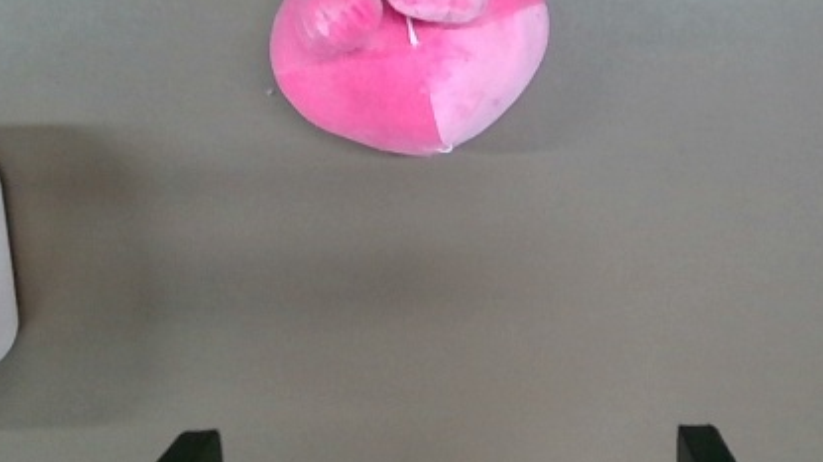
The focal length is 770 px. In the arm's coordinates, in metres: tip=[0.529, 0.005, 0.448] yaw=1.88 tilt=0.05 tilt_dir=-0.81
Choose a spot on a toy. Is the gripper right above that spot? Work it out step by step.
Toy: pixel (415, 42)
Where the gripper would land: (506, 158)
Error right in the picture ≈ -0.049 m
Error up in the picture ≈ 0.089 m
Picture right, in the arm's axes = (cos(yaw), sin(yaw)) = (cos(1.88), sin(1.88)) = (-0.304, 0.953)
Picture up, in the arm's axes = (-sin(yaw), cos(yaw)) = (-0.953, -0.304)
Move = error right × picture right + error up × picture up = -0.049 × (-0.304, 0.953) + 0.089 × (-0.953, -0.304) = (-0.070, -0.074) m
New position = tip + move = (0.529, 0.005) + (-0.070, -0.074) = (0.459, -0.069) m
Length of the move = √((-0.070)² + (-0.074)²) = 0.102 m
Lined up (within 0.02 m)? 0.102 ≥ 0.02, so no
